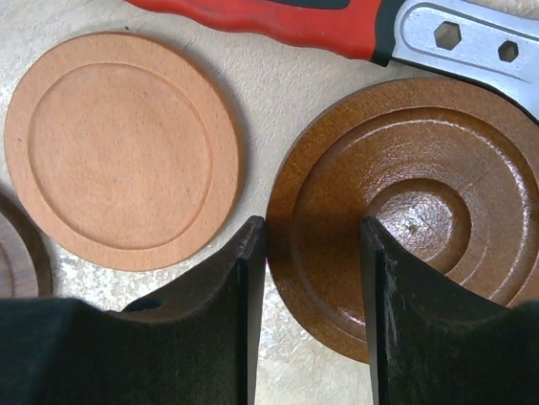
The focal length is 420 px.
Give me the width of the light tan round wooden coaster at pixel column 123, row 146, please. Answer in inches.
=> 3.5
